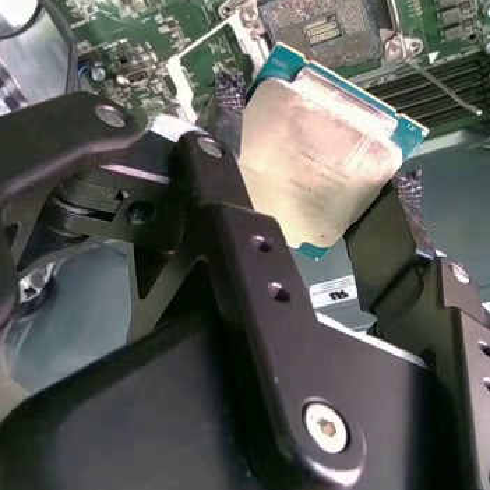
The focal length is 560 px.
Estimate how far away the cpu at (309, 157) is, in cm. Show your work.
Physical size ~ 4.0 cm
Edge pixels: (242, 116), (375, 197)
Apparent size = sqrt((375 - 242)**2 + (197 - 116)**2) = 156 px
Depth = focal length * physical size / apparent size = 560 * 4.0 / 156 = 14.4 cm
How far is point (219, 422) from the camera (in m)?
0.065
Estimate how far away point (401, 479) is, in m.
0.068
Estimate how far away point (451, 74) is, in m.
0.324
